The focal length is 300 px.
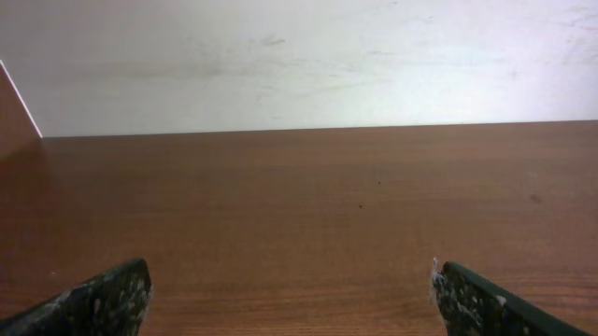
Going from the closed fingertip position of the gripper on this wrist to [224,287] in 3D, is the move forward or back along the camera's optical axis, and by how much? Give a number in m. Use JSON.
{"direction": "forward", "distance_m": 0.202}

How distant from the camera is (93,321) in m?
0.069

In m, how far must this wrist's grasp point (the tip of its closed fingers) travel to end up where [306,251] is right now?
0.246

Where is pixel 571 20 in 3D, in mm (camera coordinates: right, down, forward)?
(474, -260, 525)

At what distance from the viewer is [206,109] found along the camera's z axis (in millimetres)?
614

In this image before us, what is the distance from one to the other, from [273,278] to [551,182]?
42.1cm

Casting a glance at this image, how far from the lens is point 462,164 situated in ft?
1.585

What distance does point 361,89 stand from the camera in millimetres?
591

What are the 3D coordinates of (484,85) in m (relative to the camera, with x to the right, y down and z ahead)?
(0.359, -0.162, 0.584)

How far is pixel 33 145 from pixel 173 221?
45.9 cm

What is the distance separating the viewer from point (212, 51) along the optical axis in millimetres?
559

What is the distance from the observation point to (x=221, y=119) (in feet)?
2.049

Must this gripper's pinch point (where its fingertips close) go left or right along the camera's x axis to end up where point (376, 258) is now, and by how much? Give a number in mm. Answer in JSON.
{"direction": "right", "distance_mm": 82}

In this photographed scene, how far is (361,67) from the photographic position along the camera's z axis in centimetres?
57.0

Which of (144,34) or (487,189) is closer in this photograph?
(487,189)

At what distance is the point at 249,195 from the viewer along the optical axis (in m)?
0.431

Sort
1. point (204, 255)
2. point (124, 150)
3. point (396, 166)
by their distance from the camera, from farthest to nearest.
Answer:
point (124, 150)
point (396, 166)
point (204, 255)

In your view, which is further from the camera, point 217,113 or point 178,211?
point 217,113

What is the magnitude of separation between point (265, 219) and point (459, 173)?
0.303 meters

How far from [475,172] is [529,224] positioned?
0.121 metres

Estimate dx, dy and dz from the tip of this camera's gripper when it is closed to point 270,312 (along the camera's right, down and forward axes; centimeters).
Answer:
(-2.5, 9.5, 17.6)

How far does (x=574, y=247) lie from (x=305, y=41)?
48.3cm

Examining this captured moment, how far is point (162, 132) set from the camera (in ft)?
2.097

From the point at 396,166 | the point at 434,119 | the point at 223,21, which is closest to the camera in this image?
the point at 396,166

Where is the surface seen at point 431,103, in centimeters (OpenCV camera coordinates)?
(26.3, -13.1, 60.3)

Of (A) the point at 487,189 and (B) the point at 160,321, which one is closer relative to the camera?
(B) the point at 160,321

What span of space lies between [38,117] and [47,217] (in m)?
0.346
